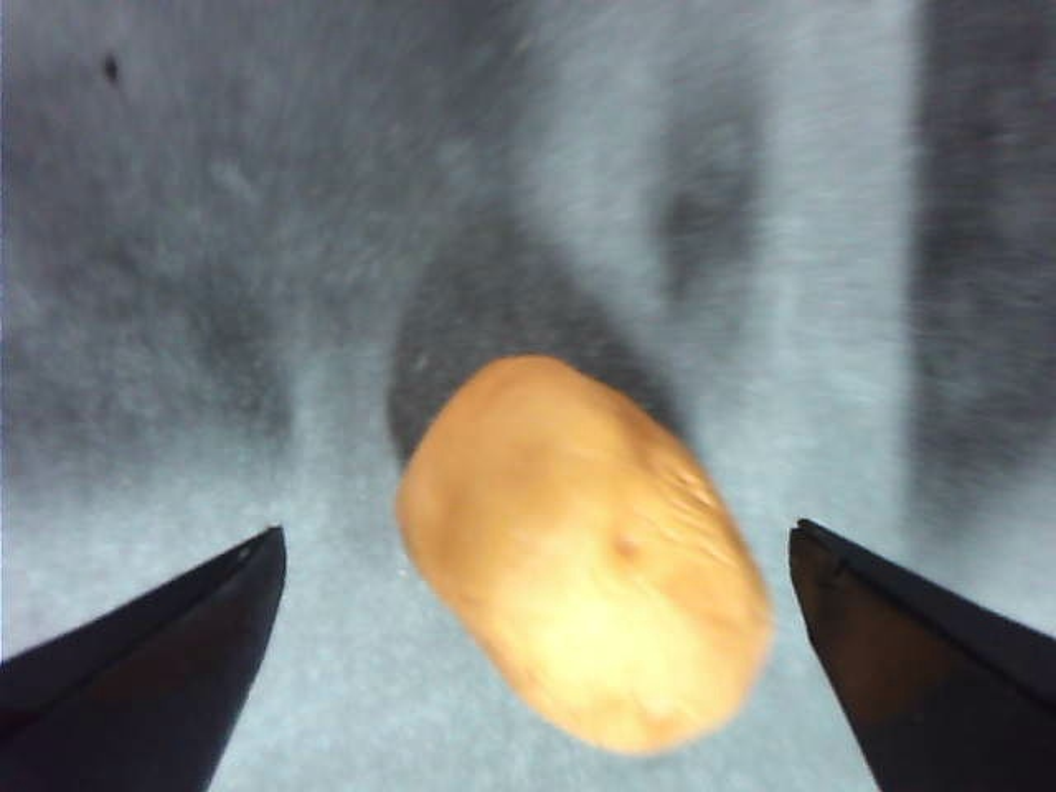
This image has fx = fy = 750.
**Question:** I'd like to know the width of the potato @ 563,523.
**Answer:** approx. 5 cm

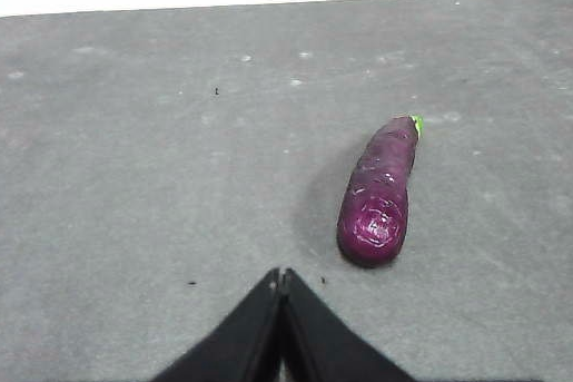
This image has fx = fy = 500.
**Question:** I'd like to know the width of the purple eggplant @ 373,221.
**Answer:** approx. 3 cm

